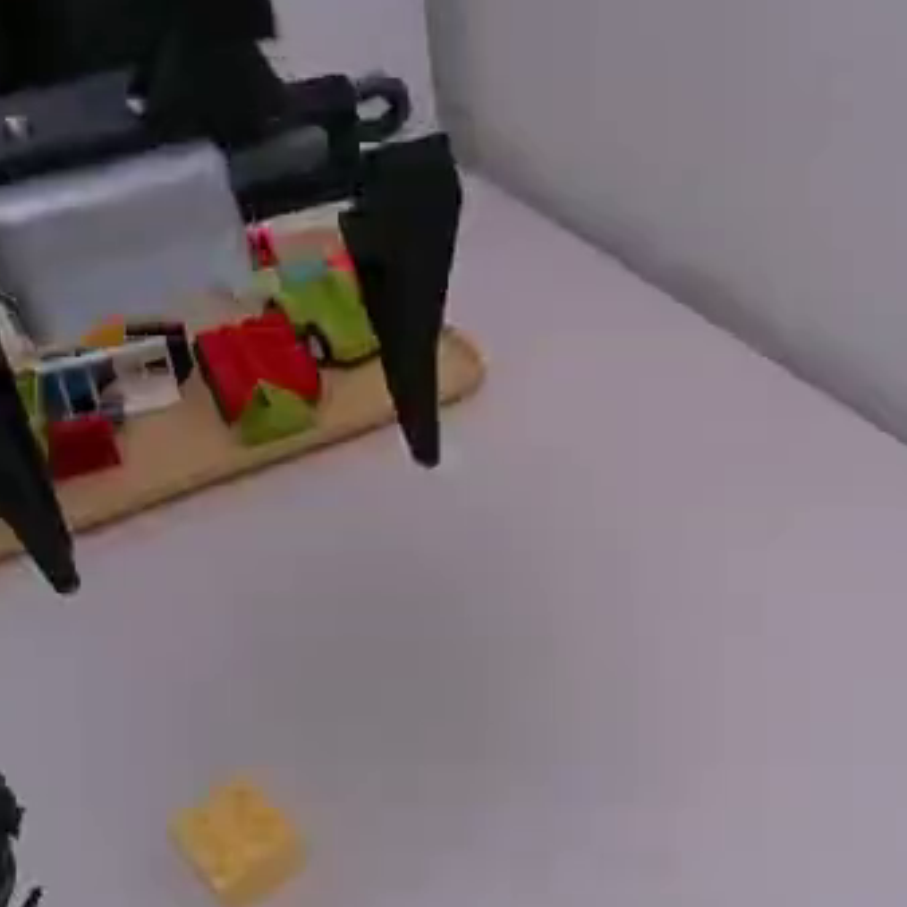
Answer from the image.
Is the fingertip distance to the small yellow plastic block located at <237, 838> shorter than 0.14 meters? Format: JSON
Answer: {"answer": false}
